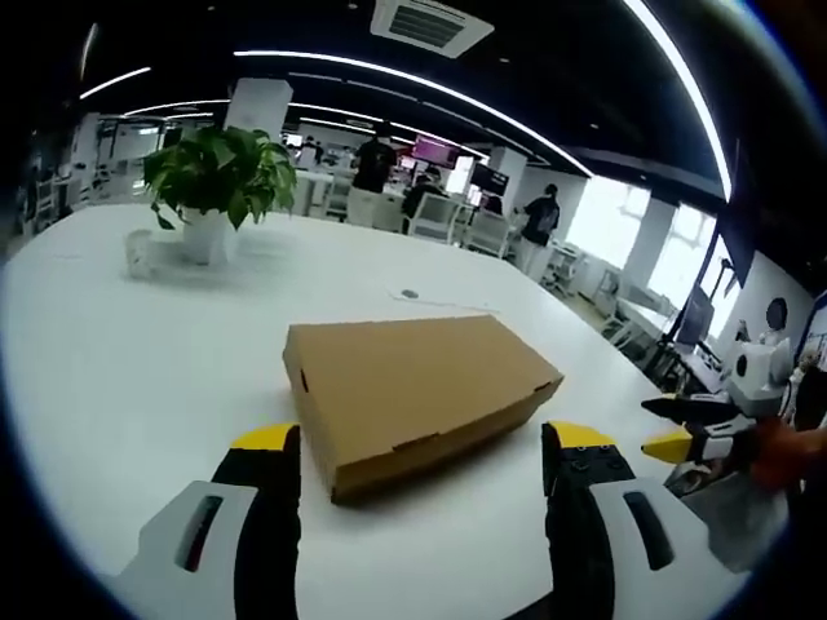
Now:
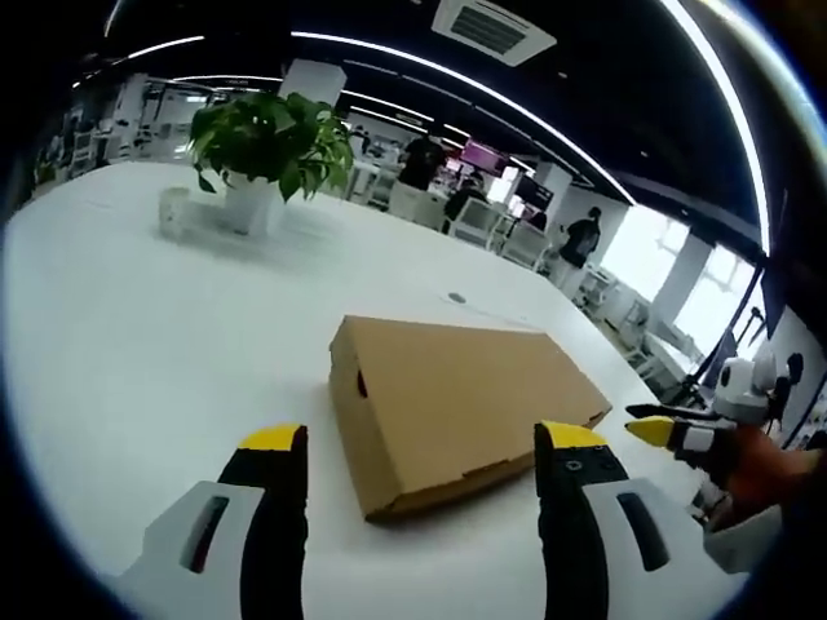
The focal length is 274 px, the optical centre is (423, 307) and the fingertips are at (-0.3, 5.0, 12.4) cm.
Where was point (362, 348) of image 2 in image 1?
[305, 351]
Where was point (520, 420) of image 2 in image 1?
[462, 397]
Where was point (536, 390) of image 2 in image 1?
[481, 369]
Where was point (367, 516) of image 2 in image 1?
[331, 498]
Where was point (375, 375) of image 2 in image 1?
[318, 374]
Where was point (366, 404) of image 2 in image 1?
[310, 399]
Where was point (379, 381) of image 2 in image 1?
[322, 379]
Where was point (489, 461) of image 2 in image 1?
[420, 435]
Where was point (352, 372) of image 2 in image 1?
[298, 374]
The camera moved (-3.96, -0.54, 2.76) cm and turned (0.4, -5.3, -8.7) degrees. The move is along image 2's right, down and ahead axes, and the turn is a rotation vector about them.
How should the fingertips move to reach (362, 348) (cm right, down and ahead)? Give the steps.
Same point in image 1: (305, 351)
Lens distortion: too large to triangulate
Depth by eye: about 20.3 cm
Right of the camera: about -4.7 cm
Down from the camera: about 3.1 cm
From the fingertips = (right, down, depth) - fingertips = (-4.7, 3.1, 20.3) - (-0.3, 5.0, 12.4) = (-4.4, -1.9, 7.9) cm
Would the fingertips close on that exact spot? no
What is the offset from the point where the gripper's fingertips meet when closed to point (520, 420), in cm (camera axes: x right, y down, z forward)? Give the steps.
Same point in image 1: (462, 397)
Lens distortion: too large to triangulate
Depth by eye: about 19.9 cm
Right of the camera: about 7.8 cm
Down from the camera: about 9.2 cm
From the fingertips = (right, down, depth) - fingertips = (7.8, 9.2, 19.9) - (-0.3, 5.0, 12.4) = (8.1, 4.2, 7.5) cm
Would the fingertips close on that exact spot? no
